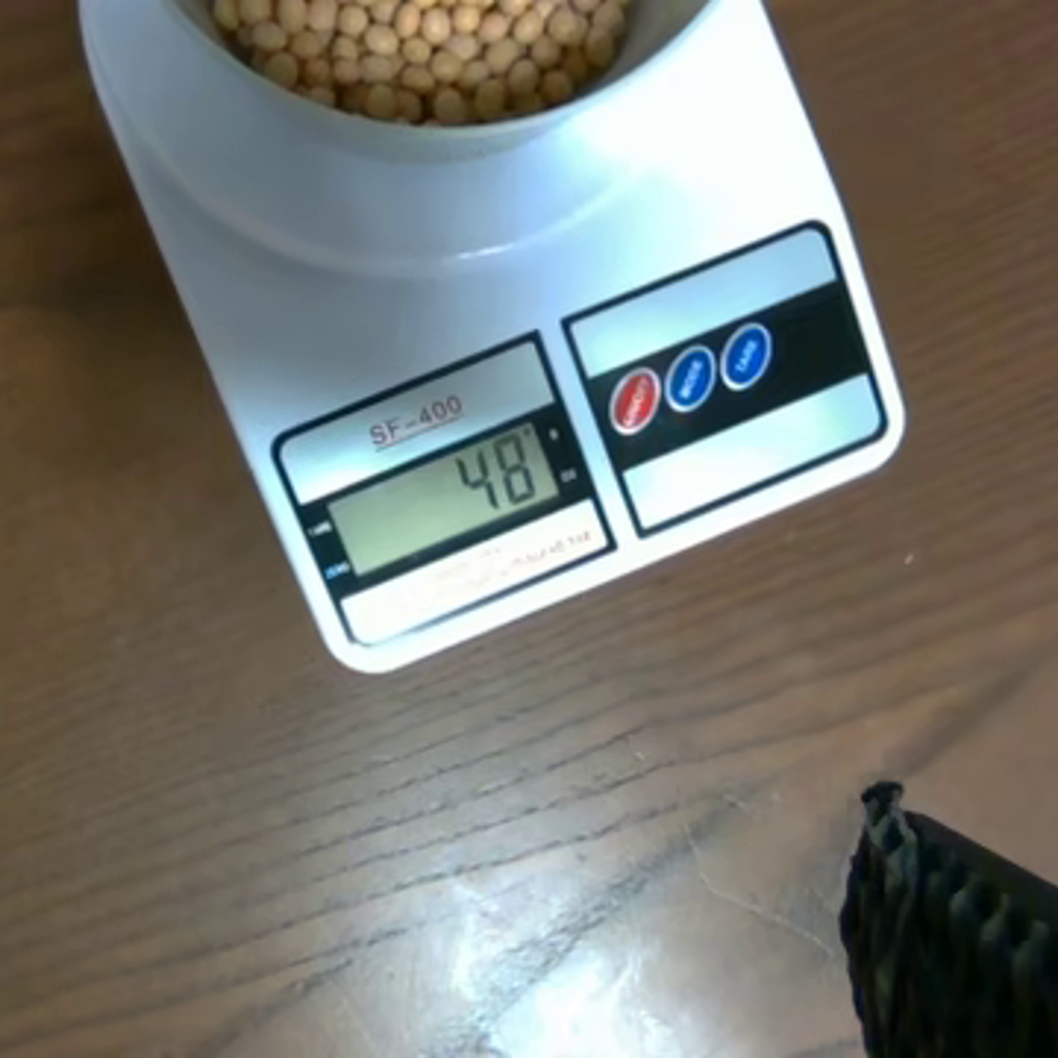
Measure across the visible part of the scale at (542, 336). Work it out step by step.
Physical size ≈ 15.0 cm
Edge pixels: (204, 349), (801, 107)
Size in pixels = √((801 − 204)² + (349 − 107)²) = 644 px
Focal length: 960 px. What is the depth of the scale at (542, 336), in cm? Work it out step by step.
Distance = focal length × physical size / size in pixels = 960 × 15.0 / 644 = 22.4 cm
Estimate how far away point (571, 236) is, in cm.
22.0
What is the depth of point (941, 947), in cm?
8.2
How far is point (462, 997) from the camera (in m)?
0.242
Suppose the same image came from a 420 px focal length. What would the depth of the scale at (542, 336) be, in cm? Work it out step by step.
Distance = focal length × physical size / size in pixels = 420 × 15.0 / 644 = 9.8 cm
